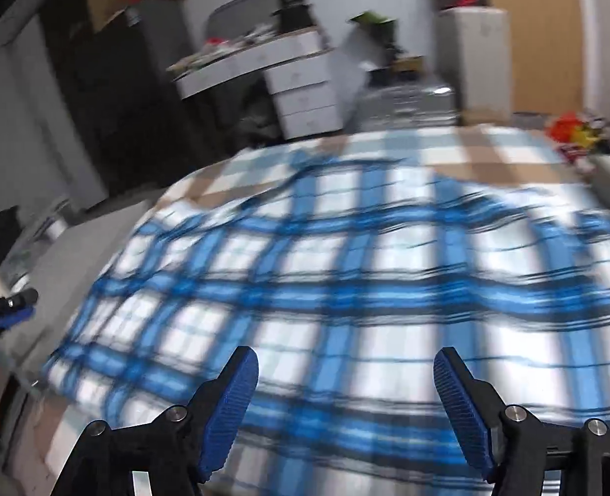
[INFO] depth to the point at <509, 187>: 294 mm
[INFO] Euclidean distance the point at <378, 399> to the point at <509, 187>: 292 mm
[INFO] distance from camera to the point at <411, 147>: 434 mm
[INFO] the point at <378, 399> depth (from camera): 149 mm
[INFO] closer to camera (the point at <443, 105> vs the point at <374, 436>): The point at <374, 436>
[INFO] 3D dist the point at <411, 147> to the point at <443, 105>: 979 mm
